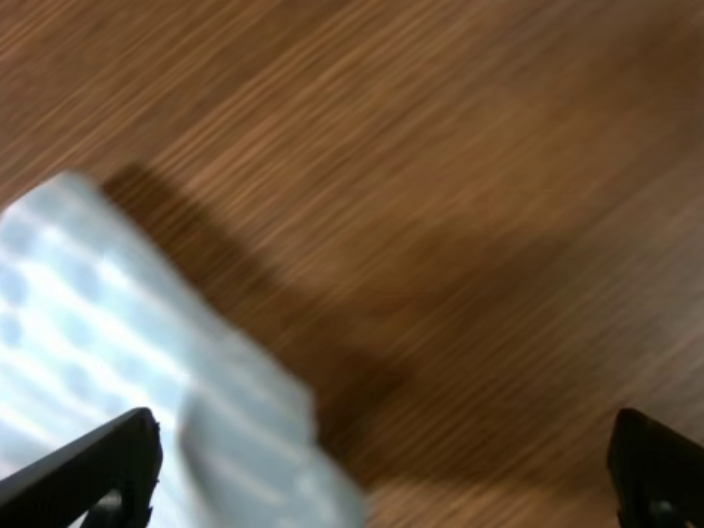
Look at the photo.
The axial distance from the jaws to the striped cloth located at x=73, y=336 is 4.9 cm.
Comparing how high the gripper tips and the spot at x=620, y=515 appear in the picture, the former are higher.
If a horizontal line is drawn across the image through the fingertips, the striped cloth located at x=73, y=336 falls above it.
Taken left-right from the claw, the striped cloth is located 9.5 cm to the left.
